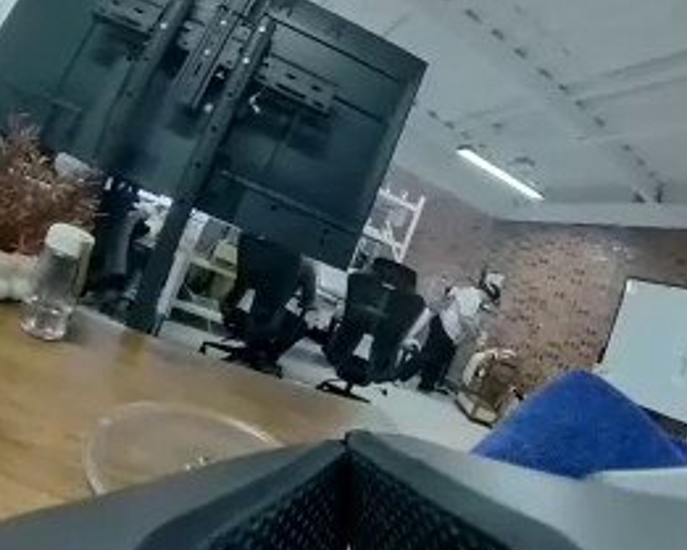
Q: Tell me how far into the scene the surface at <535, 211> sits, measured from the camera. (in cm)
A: About 477.5 cm from the camera.
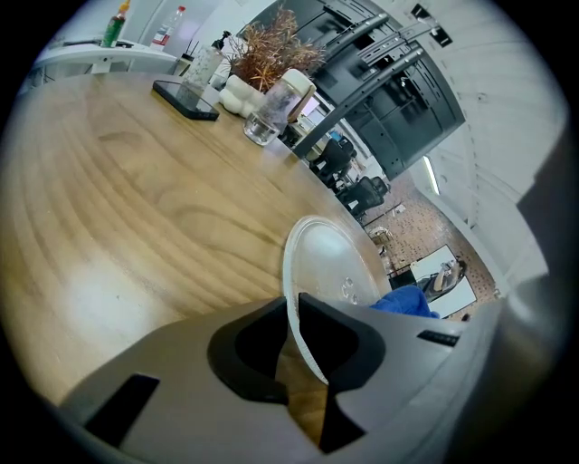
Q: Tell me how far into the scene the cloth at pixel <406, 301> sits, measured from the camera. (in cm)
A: About 18.1 cm from the camera.
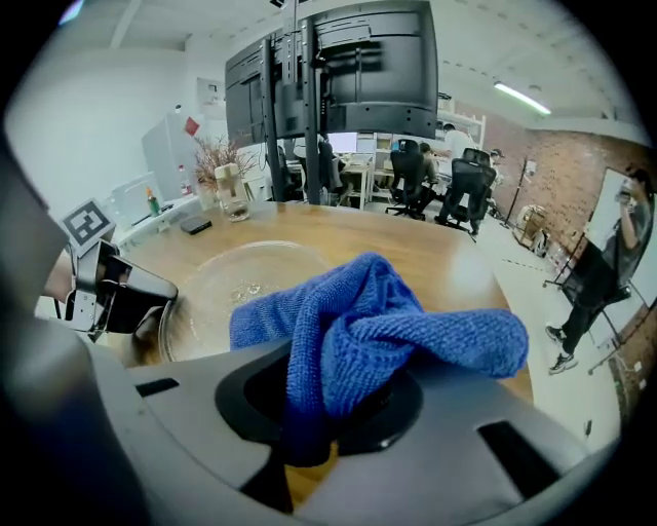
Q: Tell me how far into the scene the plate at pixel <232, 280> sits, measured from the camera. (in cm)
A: About 21.9 cm from the camera.
